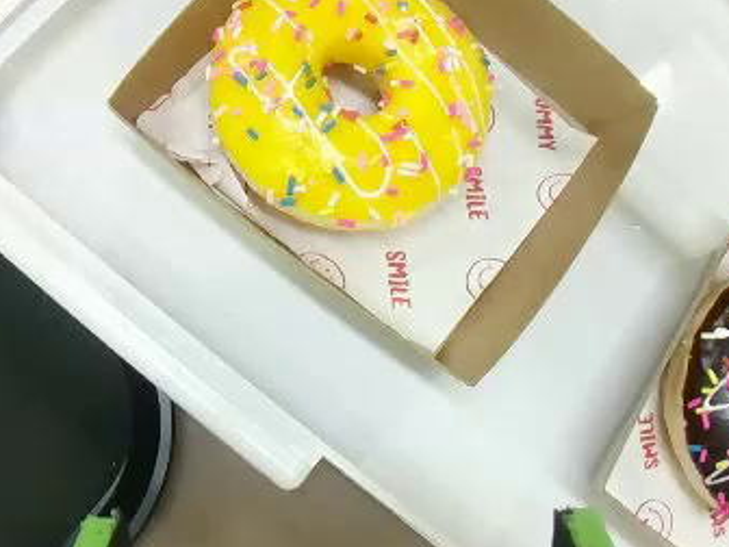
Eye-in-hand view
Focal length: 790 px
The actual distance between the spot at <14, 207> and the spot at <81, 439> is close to 76 mm.
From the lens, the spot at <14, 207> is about 213 mm away.
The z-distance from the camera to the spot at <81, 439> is 234 mm.
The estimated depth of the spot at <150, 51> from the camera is 231 mm.
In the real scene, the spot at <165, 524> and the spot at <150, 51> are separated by 146 mm, point to point.
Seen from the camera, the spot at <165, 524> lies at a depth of 230 mm.
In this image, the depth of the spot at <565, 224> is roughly 243 mm.
